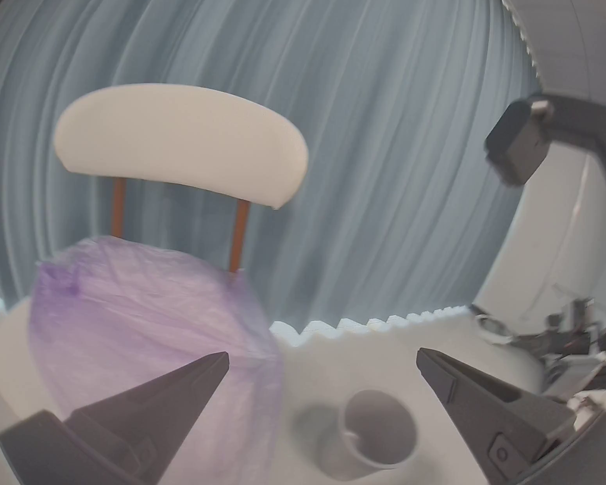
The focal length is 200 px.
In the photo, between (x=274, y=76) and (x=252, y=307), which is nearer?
(x=252, y=307)

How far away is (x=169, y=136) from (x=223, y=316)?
13.48 inches

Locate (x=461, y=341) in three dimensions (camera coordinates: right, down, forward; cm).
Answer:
(117.2, 72.8, 114.1)

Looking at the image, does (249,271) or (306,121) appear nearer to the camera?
(306,121)

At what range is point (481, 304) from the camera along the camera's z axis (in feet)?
5.289

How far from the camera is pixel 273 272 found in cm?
69.7

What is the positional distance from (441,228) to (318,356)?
0.948 m

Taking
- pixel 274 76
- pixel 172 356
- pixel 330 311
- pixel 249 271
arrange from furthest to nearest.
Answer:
pixel 330 311, pixel 249 271, pixel 274 76, pixel 172 356

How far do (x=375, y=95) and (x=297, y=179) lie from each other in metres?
0.516

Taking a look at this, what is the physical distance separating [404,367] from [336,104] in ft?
3.829

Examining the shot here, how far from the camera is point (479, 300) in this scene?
1641 millimetres

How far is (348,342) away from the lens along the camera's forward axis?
3.138 ft

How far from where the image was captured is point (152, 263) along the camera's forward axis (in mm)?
285

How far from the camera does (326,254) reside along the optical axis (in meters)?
0.769

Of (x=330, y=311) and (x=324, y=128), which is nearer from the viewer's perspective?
(x=324, y=128)

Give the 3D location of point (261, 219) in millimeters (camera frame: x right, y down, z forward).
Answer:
(-143, -78, 695)

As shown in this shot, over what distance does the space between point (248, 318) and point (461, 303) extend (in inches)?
82.41

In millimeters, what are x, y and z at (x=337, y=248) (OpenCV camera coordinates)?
(128, 23, 751)

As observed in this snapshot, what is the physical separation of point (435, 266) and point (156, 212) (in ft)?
4.611

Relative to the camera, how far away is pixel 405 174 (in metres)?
0.743

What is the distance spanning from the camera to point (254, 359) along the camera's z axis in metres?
0.256

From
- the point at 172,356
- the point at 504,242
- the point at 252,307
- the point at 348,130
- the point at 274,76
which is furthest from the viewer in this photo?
the point at 504,242

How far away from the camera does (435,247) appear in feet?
3.460
